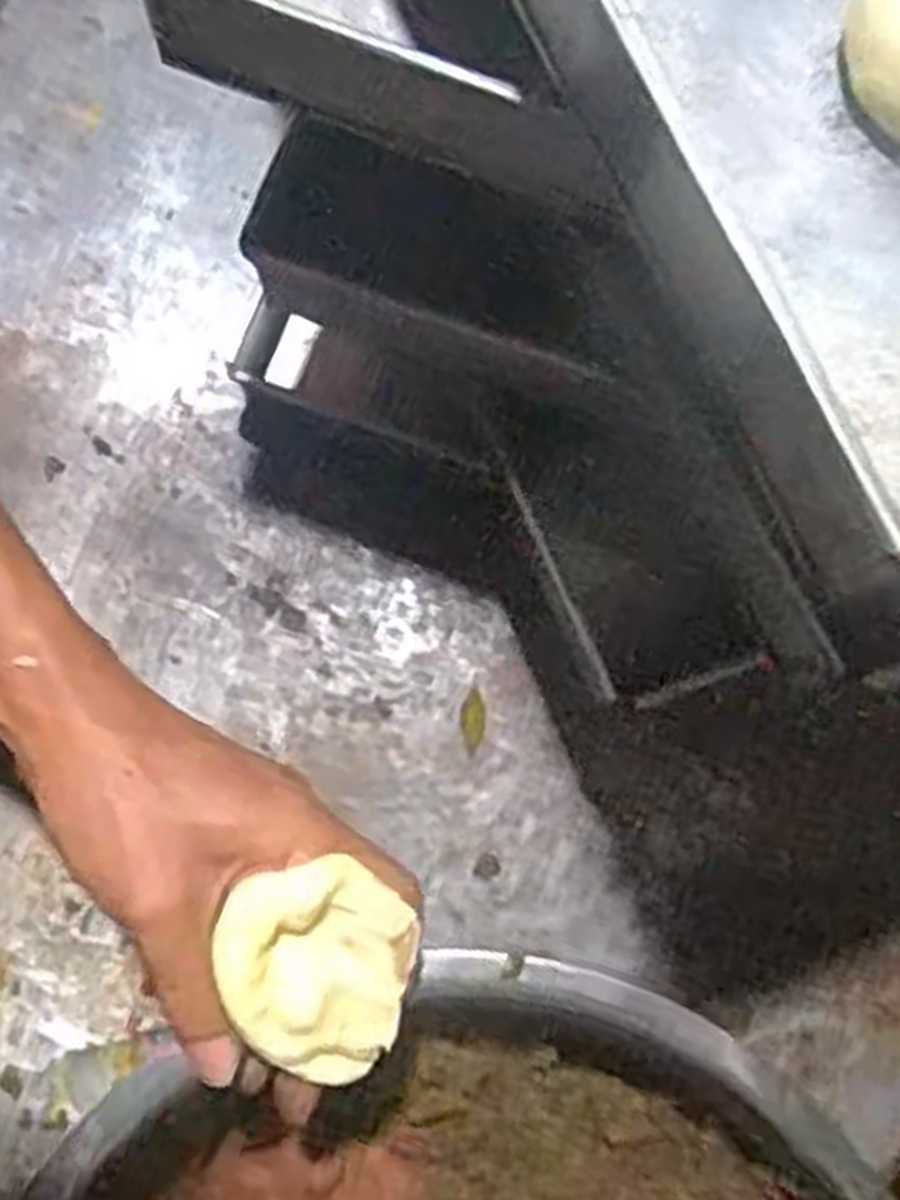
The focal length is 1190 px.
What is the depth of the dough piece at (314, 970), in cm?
37.6
